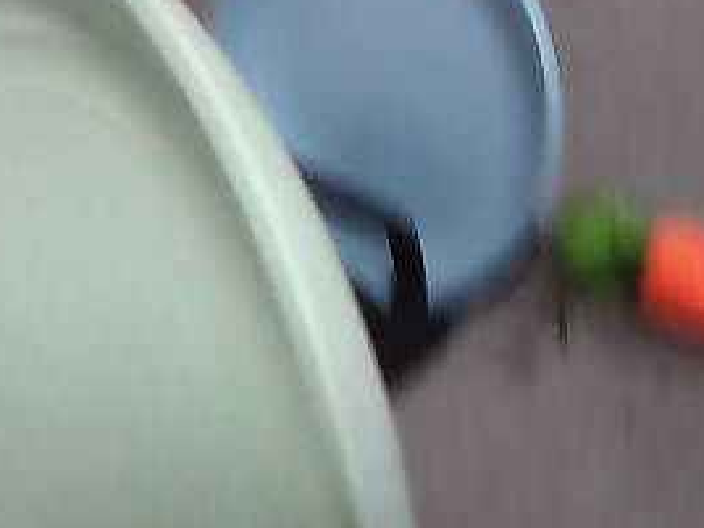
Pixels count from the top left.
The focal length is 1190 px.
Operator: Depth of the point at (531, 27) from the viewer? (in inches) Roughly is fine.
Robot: 18 inches
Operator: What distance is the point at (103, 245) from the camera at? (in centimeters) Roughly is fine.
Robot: 17 centimeters
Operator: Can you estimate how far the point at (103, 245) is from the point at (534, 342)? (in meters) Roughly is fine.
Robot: 0.40 meters
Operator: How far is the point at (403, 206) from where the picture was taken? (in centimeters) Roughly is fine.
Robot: 55 centimeters
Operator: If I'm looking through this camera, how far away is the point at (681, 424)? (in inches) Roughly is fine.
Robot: 20 inches
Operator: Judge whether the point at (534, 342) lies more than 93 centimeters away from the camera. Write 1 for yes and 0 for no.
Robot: 0
